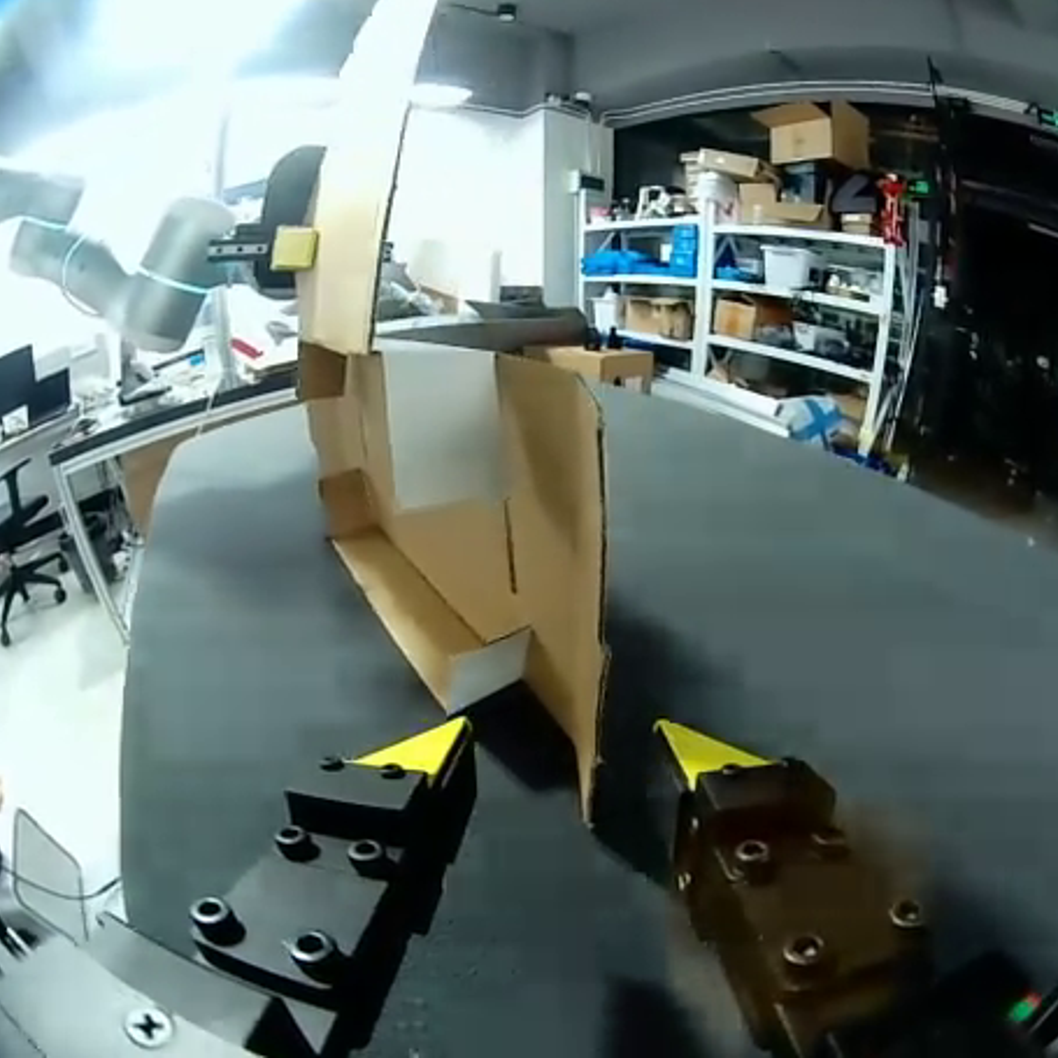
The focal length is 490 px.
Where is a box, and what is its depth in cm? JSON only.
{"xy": [610, 366], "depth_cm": 207.6}
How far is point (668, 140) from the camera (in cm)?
288.4
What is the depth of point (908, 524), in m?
0.38
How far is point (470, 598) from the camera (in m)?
0.23
